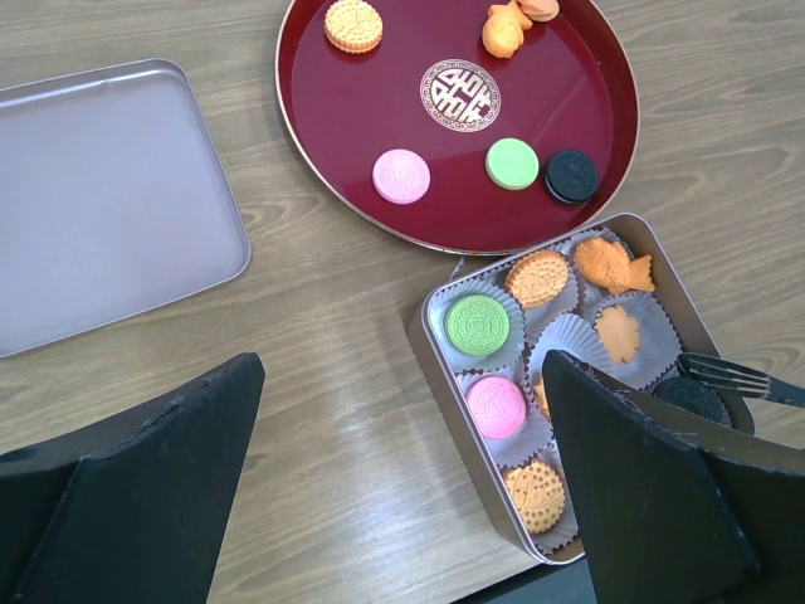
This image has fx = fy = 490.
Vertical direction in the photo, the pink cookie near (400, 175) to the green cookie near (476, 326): down.
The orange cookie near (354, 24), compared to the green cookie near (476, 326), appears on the left side in the image.
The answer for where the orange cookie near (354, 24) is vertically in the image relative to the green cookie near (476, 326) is up.
